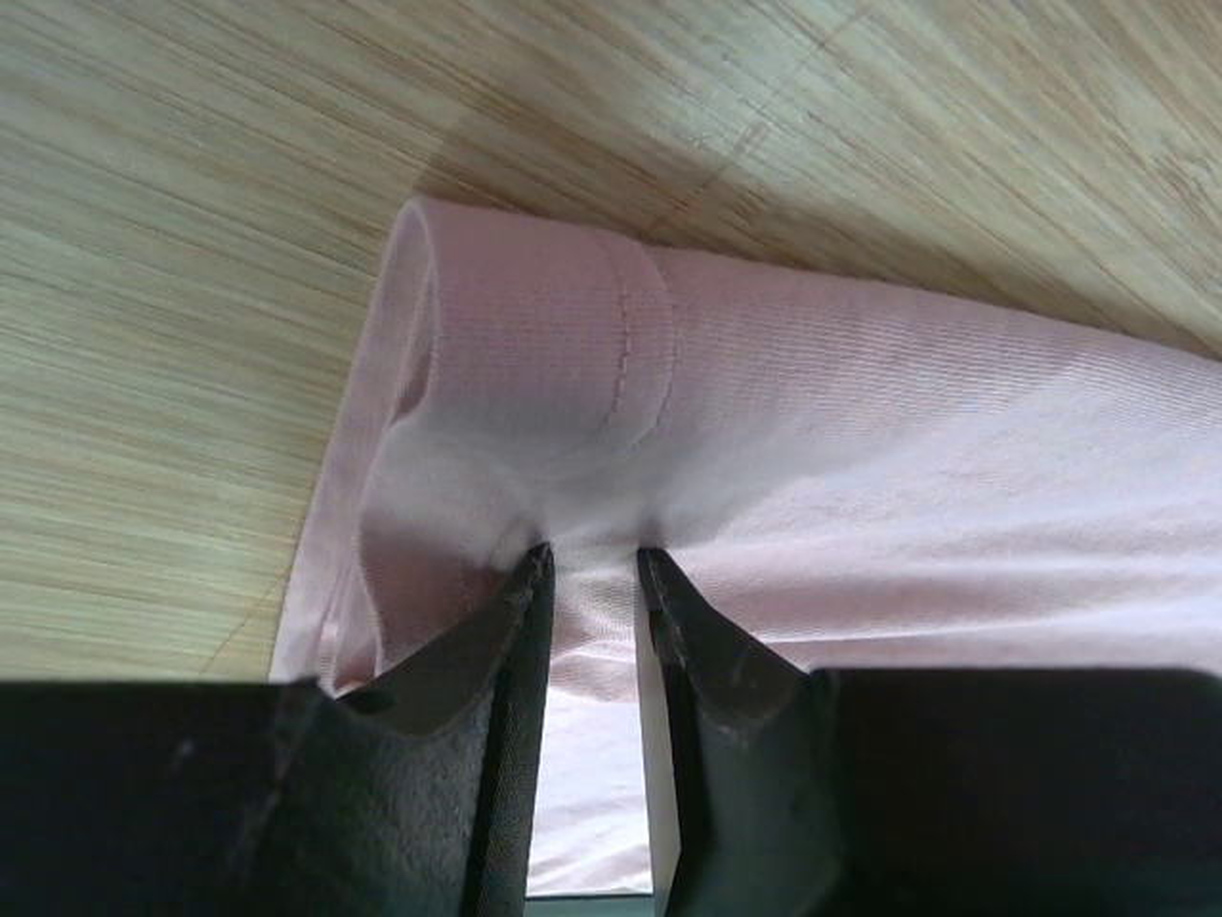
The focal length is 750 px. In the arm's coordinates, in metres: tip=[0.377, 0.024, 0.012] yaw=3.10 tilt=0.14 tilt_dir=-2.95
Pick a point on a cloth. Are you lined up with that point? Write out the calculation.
Cloth: pixel (892, 476)
Spot straight below the gripper: (595, 554)
Offset right in the picture ≈ 0.054 m
Offset up in the picture ≈ 0.020 m
Picture right, in the arm's axes = (cos(yaw), sin(yaw)) = (cos(3.10), sin(3.10)) = (-0.999, 0.042)
Picture up, in the arm's axes = (-sin(yaw), cos(yaw)) = (-0.042, -0.999)
Move = offset right · picture right + offset up · picture up = 0.054 · (-0.999, 0.042) + 0.020 · (-0.042, -0.999) = (-0.055, -0.018) m
New position = tip + move = (0.377, 0.024) + (-0.055, -0.018) = (0.322, 0.006) m
Length of the move = √((-0.055)² + (-0.018)²) = 0.058 m
Lined up (within 0.02 m)? 0.058 ≥ 0.02, so no
